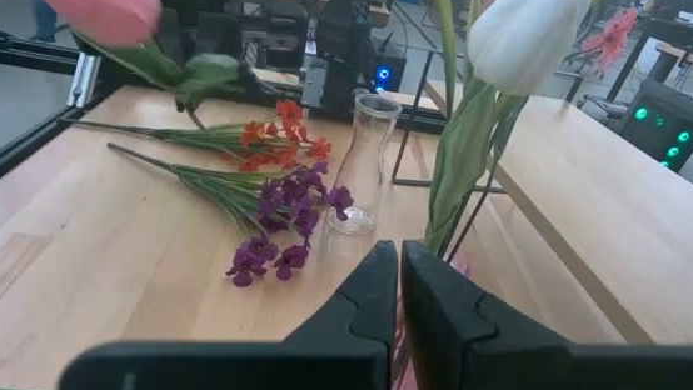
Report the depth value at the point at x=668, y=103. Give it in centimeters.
296.5 cm
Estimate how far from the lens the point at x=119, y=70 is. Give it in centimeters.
63.8 cm
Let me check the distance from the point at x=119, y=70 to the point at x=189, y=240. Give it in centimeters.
40.2 cm
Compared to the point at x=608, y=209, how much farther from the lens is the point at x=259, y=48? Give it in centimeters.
5.7 cm
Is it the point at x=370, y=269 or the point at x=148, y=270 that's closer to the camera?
the point at x=370, y=269
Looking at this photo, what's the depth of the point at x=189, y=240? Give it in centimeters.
38.8 cm
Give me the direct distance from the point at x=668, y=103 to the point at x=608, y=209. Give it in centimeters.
355.6 cm
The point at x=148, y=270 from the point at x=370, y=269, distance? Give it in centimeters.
32.0 cm
